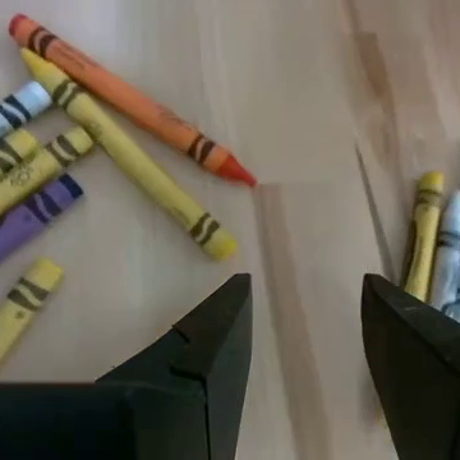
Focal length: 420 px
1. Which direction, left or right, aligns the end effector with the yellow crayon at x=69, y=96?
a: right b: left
b
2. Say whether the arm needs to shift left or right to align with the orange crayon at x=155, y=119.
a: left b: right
a
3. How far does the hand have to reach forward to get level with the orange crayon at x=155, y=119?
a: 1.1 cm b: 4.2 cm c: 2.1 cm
b
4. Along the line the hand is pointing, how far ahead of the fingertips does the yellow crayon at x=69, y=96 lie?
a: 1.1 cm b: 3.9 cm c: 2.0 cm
b
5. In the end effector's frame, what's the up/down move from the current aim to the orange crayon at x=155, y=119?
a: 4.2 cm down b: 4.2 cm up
b
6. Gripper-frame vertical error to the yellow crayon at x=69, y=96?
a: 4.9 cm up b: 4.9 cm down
a
